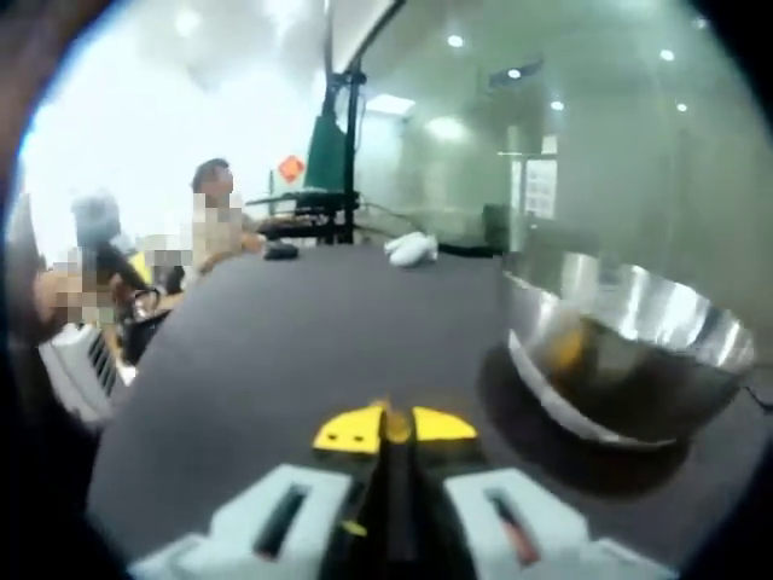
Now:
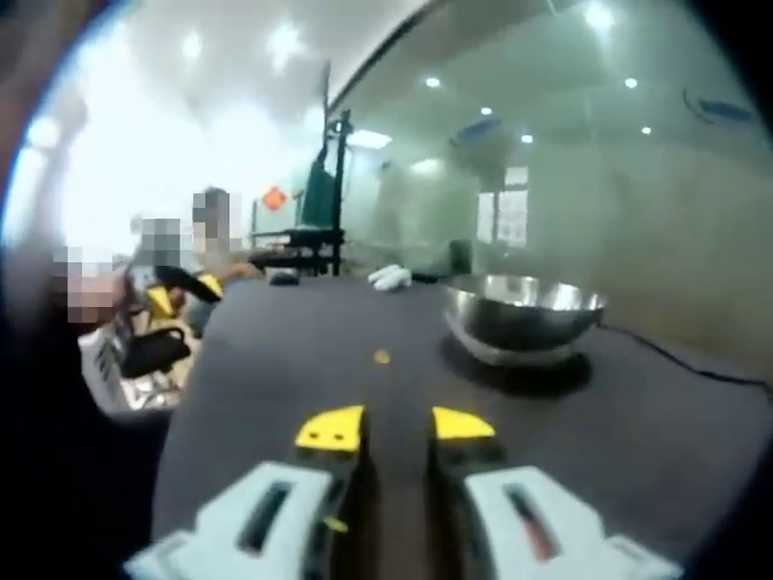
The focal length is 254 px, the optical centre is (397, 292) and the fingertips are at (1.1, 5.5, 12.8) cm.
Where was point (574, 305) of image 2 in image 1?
[693, 324]
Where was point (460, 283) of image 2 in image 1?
[530, 271]
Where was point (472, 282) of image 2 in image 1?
[545, 268]
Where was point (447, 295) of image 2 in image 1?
[513, 289]
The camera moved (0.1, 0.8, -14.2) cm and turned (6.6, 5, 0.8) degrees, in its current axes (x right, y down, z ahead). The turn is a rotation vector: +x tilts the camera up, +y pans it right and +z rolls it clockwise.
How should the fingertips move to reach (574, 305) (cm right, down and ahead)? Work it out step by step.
Match in image 1: (693, 324)
Lens distortion: too large to triangulate
Depth: about 26.6 cm
Right of the camera: about 22.4 cm
Down from the camera: about 1.6 cm
Offset = (right, down, depth) - fingertips = (22.4, 1.6, 26.6) - (1.1, 5.5, 12.8) = (21.3, -3.9, 13.8) cm
Would closing now pinch that exact spot? no
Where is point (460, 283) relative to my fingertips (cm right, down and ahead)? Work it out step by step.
Match in image 1: (530, 271)
Lens distortion: too large to triangulate
Depth: about 33.2 cm
Right of the camera: about 8.4 cm
Down from the camera: about -1.2 cm
Offset = (right, down, depth) - fingertips = (8.4, -1.2, 33.2) - (1.1, 5.5, 12.8) = (7.3, -6.7, 20.4) cm
Would closing now pinch that exact spot? no
